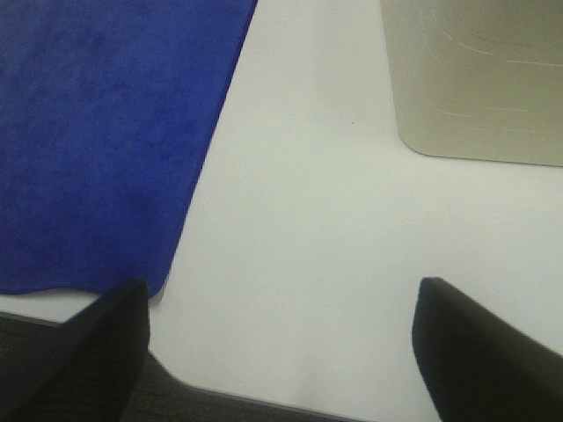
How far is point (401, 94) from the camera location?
1.444 feet

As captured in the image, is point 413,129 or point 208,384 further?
point 413,129

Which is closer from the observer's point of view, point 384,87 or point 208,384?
point 208,384

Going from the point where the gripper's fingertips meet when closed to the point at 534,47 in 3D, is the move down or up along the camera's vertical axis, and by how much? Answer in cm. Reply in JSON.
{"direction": "up", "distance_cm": 13.7}

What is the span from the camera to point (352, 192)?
0.41 meters

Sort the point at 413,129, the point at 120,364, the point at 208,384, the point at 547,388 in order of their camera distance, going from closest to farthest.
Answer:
the point at 547,388 < the point at 120,364 < the point at 208,384 < the point at 413,129

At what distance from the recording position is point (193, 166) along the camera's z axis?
1.337 feet

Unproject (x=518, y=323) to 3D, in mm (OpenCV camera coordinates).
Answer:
(187, 101, 352)

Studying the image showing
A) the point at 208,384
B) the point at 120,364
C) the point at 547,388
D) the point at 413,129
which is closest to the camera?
the point at 547,388

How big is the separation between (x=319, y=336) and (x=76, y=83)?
0.34m

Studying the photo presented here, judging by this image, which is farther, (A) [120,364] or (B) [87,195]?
(B) [87,195]

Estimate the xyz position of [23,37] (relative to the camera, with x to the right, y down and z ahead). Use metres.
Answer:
(-0.282, -0.173, 0.484)

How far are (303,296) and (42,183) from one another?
24.5cm

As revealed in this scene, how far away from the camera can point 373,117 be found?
463 millimetres

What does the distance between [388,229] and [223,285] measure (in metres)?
0.15

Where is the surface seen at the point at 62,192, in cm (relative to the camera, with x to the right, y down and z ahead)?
(-18.8, -0.3, 38.2)

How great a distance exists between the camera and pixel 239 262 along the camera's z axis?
361 mm

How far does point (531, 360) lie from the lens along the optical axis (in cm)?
7.8

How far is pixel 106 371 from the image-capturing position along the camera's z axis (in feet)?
0.30

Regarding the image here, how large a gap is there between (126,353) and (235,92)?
39.3cm

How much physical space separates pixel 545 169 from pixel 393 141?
15.2cm

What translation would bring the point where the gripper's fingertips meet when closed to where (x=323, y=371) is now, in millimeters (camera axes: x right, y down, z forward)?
(30, 96, 200)

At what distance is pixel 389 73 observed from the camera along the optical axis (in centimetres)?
50.2

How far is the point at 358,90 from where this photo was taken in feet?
1.59

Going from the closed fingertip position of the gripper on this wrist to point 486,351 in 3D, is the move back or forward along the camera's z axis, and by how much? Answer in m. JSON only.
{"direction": "back", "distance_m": 0.035}

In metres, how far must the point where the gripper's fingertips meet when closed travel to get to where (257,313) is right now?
0.23

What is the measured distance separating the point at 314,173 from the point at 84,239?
0.21 m
